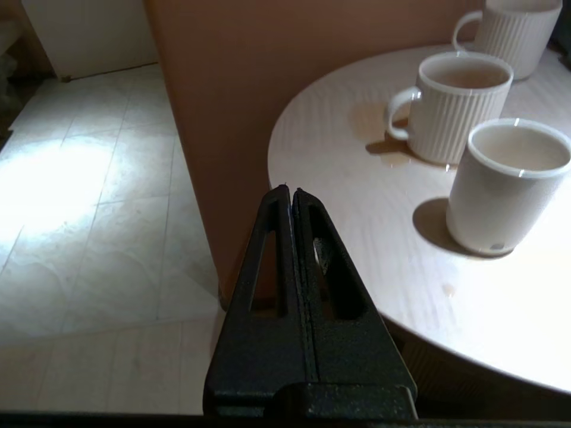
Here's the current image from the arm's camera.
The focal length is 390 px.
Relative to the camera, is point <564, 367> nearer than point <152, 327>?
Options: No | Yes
Yes
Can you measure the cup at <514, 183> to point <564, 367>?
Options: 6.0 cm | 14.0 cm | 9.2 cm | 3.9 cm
14.0 cm
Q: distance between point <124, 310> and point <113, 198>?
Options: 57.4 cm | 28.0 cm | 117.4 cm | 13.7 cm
57.4 cm
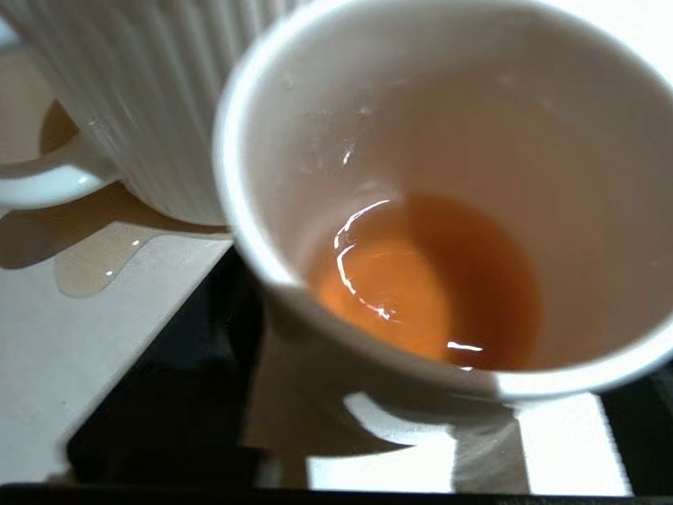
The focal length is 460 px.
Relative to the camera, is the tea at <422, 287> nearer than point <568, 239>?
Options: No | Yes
No
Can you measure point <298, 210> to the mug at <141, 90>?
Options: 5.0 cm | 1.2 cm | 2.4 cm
5.0 cm
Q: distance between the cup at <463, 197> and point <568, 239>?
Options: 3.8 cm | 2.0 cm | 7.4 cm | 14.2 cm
3.8 cm
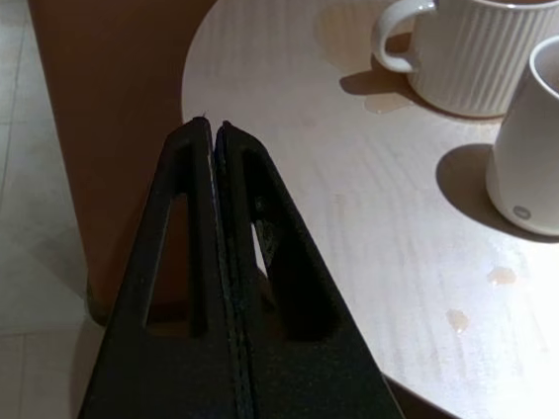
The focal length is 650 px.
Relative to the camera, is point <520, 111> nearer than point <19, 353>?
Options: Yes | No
Yes
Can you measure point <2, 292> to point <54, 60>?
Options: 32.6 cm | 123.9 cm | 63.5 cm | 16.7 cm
63.5 cm
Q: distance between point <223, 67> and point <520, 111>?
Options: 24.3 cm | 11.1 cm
24.3 cm
